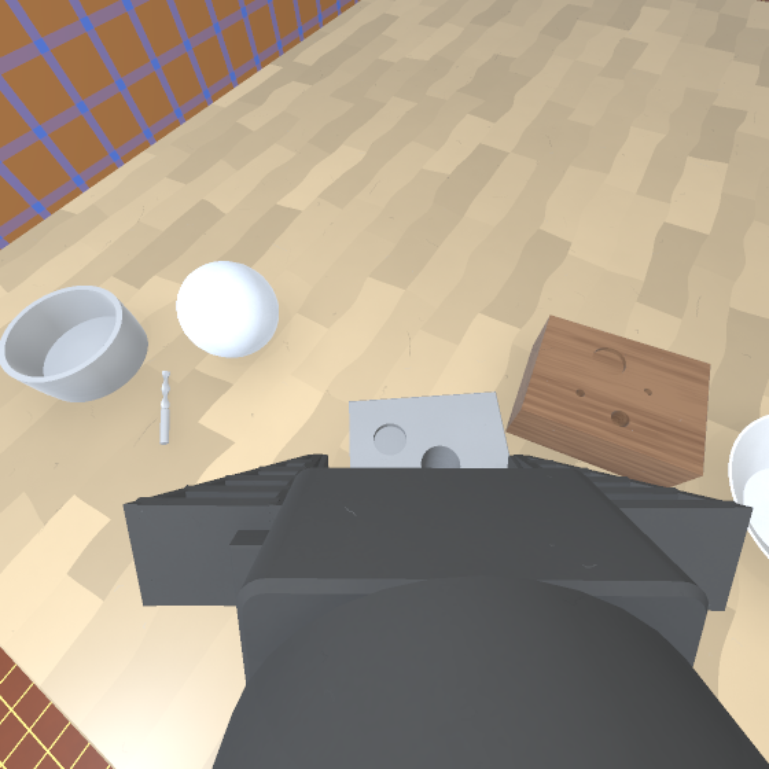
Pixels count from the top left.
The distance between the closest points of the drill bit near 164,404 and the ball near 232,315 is 35mm.
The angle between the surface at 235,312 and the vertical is 41°.
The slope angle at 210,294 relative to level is 22°.
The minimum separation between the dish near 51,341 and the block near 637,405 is 270mm.
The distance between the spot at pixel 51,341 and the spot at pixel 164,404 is 115mm.
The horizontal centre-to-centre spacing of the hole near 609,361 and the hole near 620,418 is 39mm.
